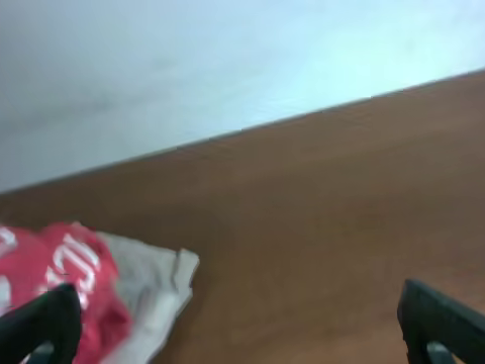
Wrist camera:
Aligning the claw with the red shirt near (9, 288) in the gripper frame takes 19 centimeters left and 12 centimeters down.
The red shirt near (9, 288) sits 26 centimeters from the camera.
